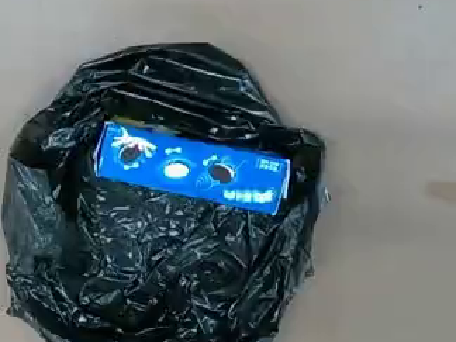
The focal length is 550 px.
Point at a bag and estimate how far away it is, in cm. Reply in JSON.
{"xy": [154, 308], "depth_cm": 60.0}
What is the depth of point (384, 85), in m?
0.548
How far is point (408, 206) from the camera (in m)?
0.578
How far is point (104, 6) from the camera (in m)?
0.532
